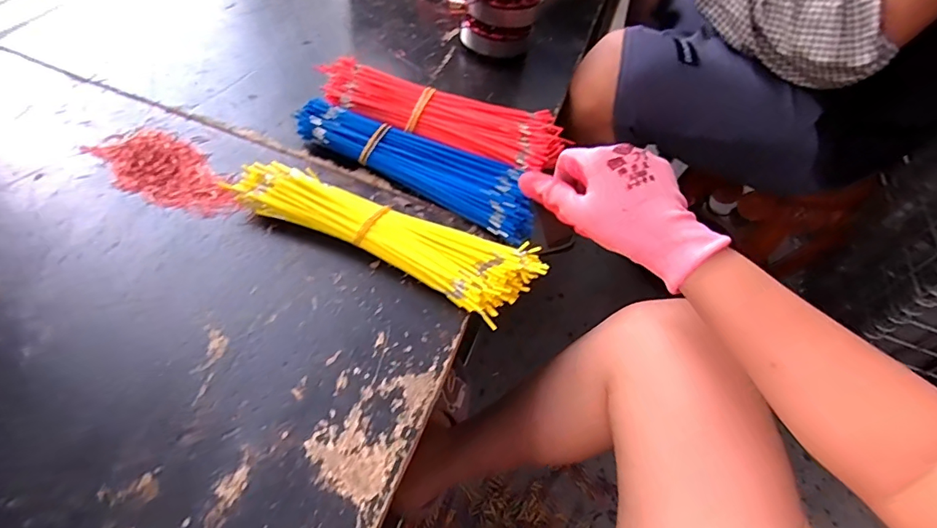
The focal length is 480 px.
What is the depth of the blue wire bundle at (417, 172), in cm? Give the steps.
Opposite edges: (306, 102), (533, 216)
True size ≈ 24.6 cm
Size in the image = √((533 - 306)² + (216 - 102)²) = 254 px
Depth = focal length · true size / size in the image = 480 · 24.6 / 254 = 46.5 cm
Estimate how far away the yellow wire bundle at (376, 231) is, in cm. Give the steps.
Opposite edges: (218, 184), (529, 286)
True size ≈ 28.0 cm
Size in the image = √((529 - 218)² + (286 - 184)²) = 327 px
Depth = focal length · true size / size in the image = 480 · 28.0 / 327 = 41.1 cm
